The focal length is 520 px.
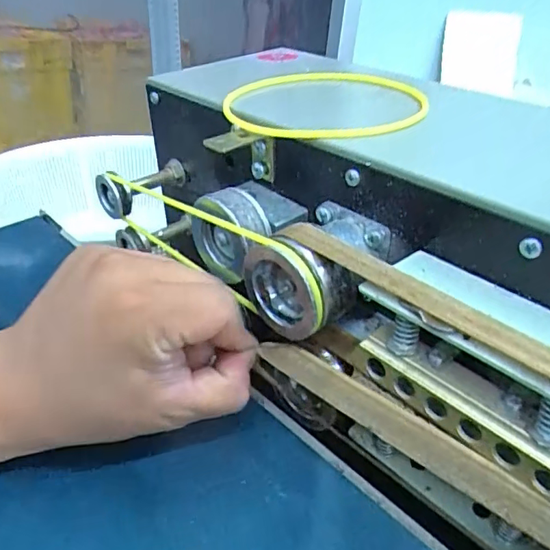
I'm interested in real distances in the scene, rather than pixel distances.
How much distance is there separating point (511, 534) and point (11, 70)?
194.6 centimetres

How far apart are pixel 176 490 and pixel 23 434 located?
0.07m

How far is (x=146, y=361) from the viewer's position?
0.21 meters

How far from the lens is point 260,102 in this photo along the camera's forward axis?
327 mm

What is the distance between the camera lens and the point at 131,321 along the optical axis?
0.21 m

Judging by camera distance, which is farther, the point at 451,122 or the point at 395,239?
the point at 451,122

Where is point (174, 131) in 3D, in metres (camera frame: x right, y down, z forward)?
(-0.070, -0.099, 0.358)

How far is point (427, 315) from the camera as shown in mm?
190

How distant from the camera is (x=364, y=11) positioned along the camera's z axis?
76.6 cm

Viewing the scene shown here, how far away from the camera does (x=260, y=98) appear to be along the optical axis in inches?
12.94

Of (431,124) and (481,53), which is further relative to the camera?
(481,53)

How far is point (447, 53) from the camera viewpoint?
2.729 ft

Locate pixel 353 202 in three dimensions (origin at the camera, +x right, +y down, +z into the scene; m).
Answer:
(0.039, -0.036, 0.256)

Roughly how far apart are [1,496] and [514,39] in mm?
900

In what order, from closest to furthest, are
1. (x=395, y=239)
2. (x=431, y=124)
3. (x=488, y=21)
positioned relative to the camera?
(x=395, y=239) → (x=431, y=124) → (x=488, y=21)

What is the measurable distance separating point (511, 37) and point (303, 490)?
0.82 m

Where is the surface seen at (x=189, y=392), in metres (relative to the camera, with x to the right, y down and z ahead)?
(-0.038, 0.052, 0.232)

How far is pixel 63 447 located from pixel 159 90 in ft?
0.78

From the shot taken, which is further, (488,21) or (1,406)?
(488,21)

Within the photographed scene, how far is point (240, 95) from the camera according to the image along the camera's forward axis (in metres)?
0.32

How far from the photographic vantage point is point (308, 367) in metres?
0.24

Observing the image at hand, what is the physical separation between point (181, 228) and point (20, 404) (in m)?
0.19

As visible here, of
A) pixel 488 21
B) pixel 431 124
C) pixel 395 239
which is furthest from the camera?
pixel 488 21
